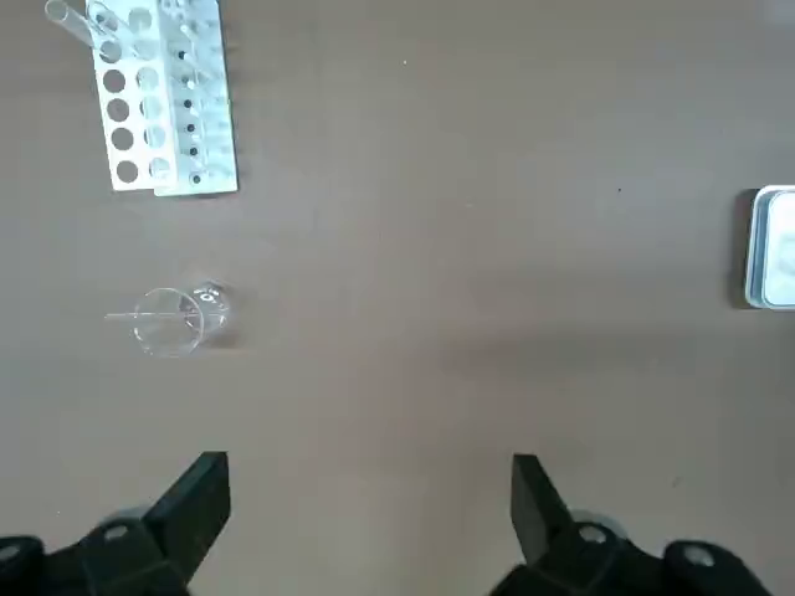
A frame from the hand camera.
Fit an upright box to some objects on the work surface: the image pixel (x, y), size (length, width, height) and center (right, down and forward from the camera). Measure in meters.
clear glass beaker: [165, 322], [0.148, 0.089, 0.018], [-0.285, 0.029, 0.607] m

